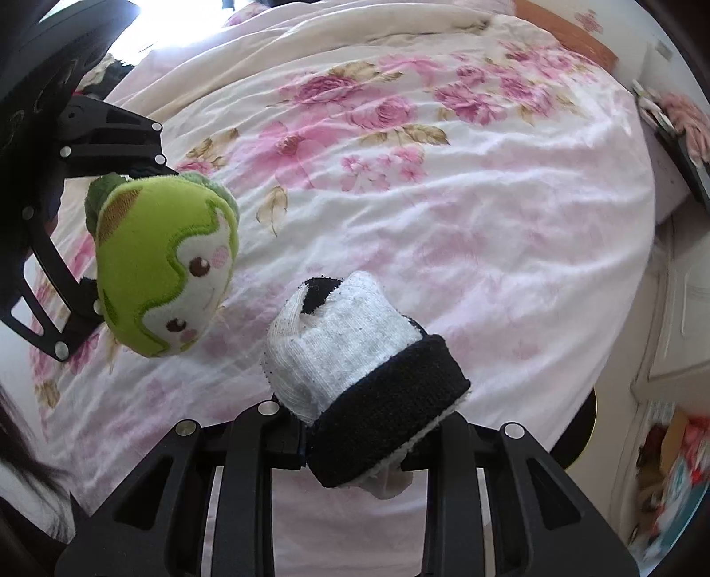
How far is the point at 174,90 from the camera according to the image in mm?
340

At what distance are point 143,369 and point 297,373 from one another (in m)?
0.206

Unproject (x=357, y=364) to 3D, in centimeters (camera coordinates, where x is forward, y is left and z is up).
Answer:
(7.6, -0.2, -2.1)

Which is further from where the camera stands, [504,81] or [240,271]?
[504,81]

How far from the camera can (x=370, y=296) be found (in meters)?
0.088

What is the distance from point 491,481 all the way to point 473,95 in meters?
0.421

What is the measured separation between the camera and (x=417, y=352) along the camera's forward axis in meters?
0.073

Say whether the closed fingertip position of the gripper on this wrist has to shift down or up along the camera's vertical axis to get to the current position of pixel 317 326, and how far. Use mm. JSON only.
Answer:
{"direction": "up", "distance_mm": 25}

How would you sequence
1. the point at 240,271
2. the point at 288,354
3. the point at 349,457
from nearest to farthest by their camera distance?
the point at 349,457 → the point at 288,354 → the point at 240,271

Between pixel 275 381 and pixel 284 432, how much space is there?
18 mm

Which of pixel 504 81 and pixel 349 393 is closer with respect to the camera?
pixel 349 393

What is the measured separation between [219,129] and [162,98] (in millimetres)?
254

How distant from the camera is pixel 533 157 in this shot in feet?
0.764

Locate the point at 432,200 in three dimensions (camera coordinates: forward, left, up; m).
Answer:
(0.218, -0.071, 0.078)

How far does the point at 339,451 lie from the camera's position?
6.6cm

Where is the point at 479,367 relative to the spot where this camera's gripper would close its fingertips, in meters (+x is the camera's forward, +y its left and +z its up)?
(0.042, -0.089, -0.017)

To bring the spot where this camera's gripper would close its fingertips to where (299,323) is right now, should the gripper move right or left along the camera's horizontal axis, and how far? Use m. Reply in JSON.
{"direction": "left", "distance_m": 0.018}

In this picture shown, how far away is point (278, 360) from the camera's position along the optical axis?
87 mm

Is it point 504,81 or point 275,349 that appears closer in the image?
point 275,349

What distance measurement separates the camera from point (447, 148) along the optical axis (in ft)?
0.806

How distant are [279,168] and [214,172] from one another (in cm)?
8.6

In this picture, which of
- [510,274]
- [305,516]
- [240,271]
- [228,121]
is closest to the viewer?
[305,516]

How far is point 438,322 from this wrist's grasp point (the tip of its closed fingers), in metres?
0.084

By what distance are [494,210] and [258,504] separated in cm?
25.1

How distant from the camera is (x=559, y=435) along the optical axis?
15.5 centimetres

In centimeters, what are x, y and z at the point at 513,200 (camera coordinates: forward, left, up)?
(21.1, -15.2, 8.4)

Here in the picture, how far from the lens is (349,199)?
0.755 feet
